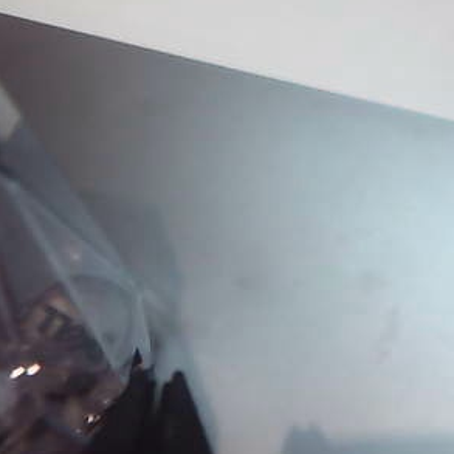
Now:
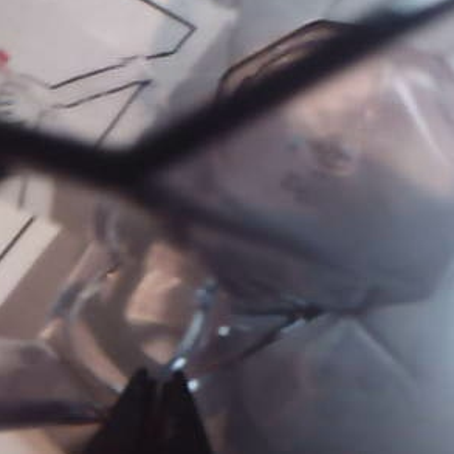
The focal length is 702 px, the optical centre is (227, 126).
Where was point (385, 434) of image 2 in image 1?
out of view
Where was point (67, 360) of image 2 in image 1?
out of view
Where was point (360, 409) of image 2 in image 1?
out of view
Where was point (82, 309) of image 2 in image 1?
out of view
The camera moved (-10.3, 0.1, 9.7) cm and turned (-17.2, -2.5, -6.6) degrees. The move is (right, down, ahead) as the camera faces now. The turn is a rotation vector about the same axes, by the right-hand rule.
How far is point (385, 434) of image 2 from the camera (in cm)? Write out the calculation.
In image 1: out of view, so can't triangulate
Depth ≈ 12.2 cm
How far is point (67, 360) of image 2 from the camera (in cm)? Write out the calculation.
In image 1: out of view, so can't triangulate
Depth ≈ 14.4 cm
